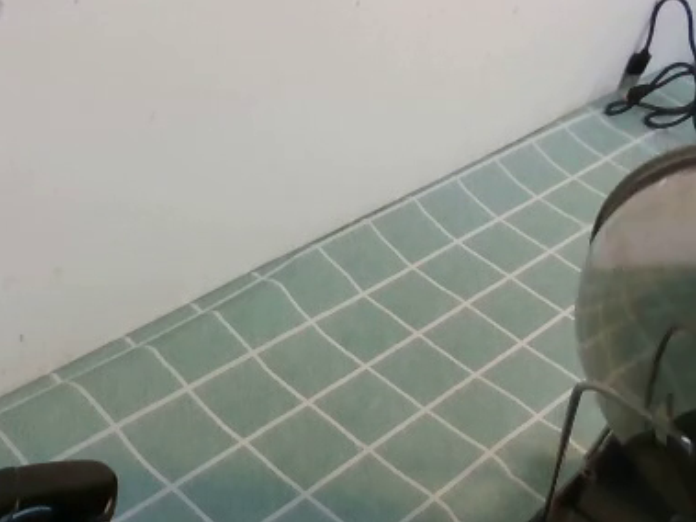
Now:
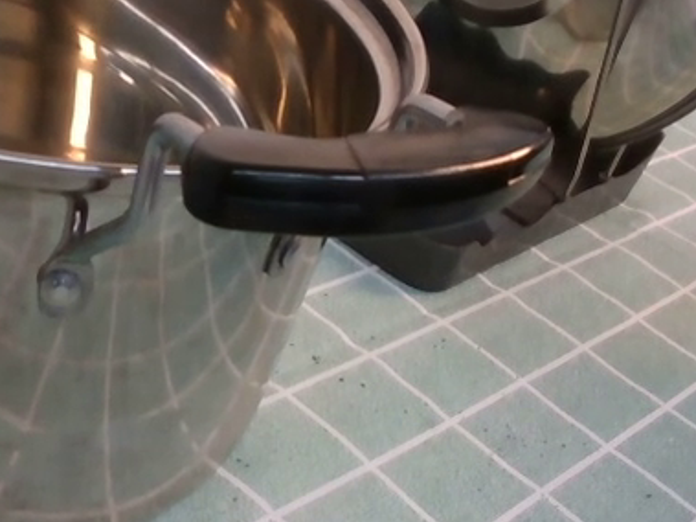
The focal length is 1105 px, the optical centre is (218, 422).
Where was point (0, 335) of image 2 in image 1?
out of view
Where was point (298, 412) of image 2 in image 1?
out of view
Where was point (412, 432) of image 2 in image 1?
out of view
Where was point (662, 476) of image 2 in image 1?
out of view
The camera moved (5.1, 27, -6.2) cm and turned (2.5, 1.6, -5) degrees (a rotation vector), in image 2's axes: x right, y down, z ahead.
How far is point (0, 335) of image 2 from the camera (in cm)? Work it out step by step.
Same point in image 1: out of view, so can't triangulate
Estimated depth ≈ 25.1 cm
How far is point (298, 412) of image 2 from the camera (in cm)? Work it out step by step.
Same point in image 1: out of view, so can't triangulate
Estimated depth ≈ 40.9 cm
